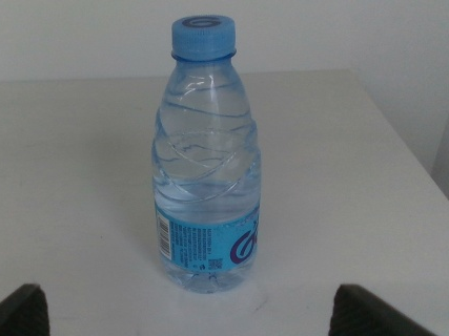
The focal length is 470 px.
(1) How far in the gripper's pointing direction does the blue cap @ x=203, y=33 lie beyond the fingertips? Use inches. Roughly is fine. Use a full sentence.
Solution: The gripper's remaining advance to be level with the blue cap @ x=203, y=33 is 5 inches.
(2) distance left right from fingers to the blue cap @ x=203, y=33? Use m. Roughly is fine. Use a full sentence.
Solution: The side offset from the fingertips to the blue cap @ x=203, y=33 works out to 0.01 metres to the right.
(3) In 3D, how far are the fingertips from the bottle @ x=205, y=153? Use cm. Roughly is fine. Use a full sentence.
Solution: The Euclidean distance from the gripper fingertips to the bottle @ x=205, y=153 is 14 centimetres.
